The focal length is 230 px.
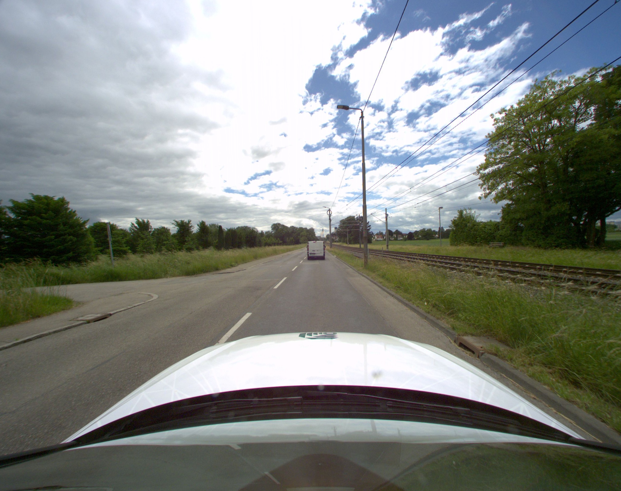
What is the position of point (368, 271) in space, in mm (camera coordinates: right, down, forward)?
(2730, 1348, 11785)

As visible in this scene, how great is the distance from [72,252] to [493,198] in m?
35.8

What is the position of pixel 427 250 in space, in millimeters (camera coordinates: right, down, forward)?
(15145, 869, 31181)

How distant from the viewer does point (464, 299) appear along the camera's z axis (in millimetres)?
3936

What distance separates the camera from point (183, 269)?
14.3 metres

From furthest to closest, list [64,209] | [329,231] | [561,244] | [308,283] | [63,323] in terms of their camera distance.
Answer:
1. [329,231]
2. [561,244]
3. [64,209]
4. [308,283]
5. [63,323]

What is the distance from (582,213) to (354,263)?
2233cm

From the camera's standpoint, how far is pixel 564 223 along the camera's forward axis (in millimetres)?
20579

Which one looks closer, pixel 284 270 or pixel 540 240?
pixel 284 270

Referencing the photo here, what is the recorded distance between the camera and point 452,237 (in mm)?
36029

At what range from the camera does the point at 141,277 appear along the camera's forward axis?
12237mm

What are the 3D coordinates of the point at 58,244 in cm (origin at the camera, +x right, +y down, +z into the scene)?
(-1425, 3, 1293)

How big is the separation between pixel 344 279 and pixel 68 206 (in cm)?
1705

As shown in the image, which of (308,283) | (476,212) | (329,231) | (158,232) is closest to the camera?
(308,283)

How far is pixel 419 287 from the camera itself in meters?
6.34

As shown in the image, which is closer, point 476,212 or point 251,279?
point 251,279

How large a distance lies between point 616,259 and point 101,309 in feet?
69.1

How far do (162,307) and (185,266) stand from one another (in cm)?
887

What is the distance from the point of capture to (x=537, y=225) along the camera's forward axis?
2174 centimetres

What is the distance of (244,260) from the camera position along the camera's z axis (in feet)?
75.0

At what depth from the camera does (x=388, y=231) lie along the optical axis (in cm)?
4648

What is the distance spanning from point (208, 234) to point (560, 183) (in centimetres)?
3767

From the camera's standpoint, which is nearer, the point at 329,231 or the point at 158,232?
the point at 158,232
